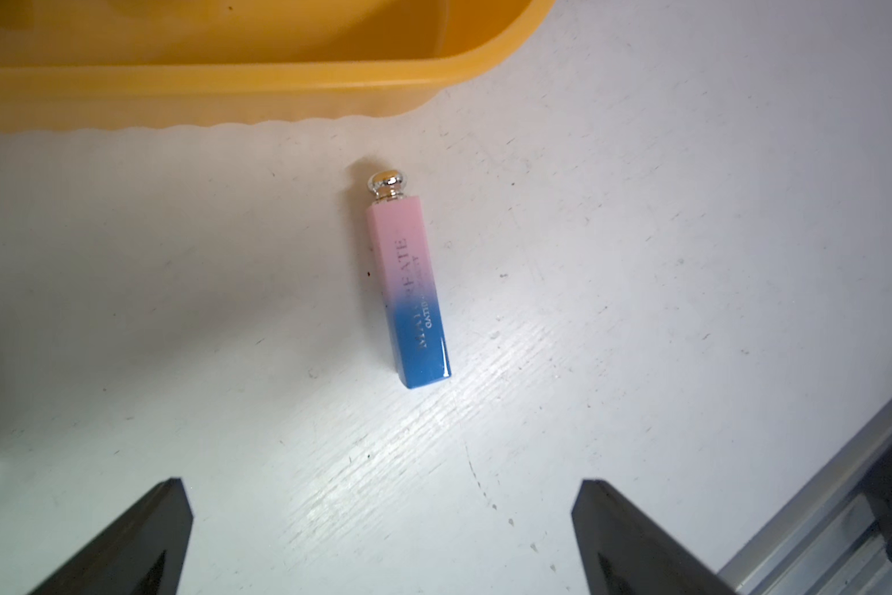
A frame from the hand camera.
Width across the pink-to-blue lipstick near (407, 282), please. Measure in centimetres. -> It measures about 2.0 cm.
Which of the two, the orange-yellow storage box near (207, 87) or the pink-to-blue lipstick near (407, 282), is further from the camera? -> It's the pink-to-blue lipstick.
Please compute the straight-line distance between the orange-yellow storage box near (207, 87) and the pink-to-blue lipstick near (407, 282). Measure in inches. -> Best guess: 3.4 in.
